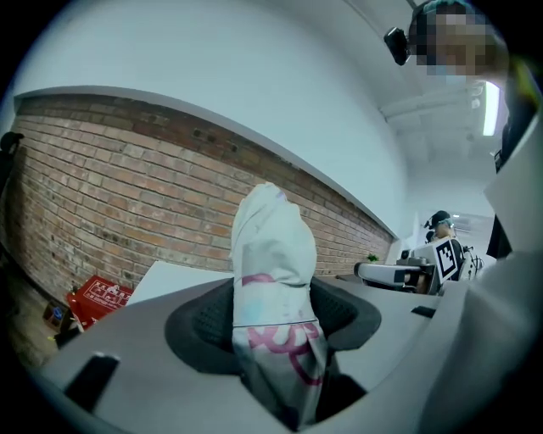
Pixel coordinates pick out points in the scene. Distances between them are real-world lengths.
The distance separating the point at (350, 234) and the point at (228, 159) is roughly 1195 millimetres.
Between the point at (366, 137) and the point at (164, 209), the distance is 1512 millimetres.
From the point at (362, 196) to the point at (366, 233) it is 672 millimetres.
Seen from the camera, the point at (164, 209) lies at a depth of 458 millimetres.
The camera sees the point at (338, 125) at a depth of 684 millimetres.
